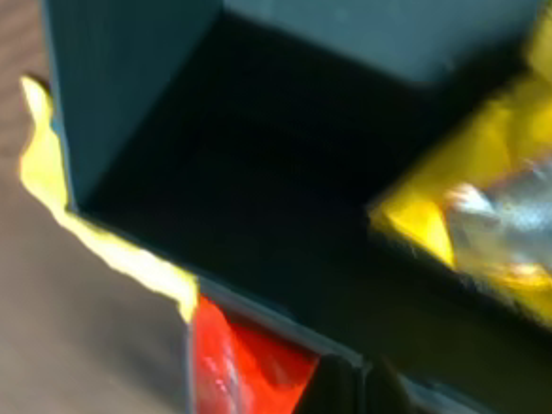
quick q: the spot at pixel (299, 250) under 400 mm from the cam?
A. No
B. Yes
B.
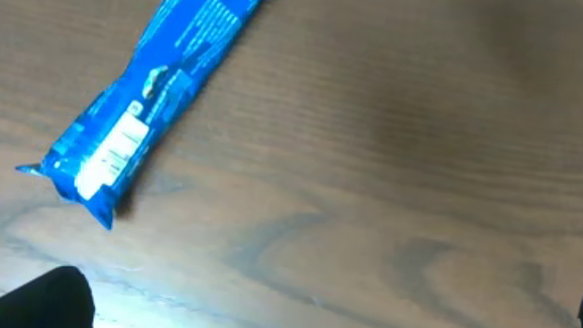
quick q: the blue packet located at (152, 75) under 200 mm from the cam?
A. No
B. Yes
A.
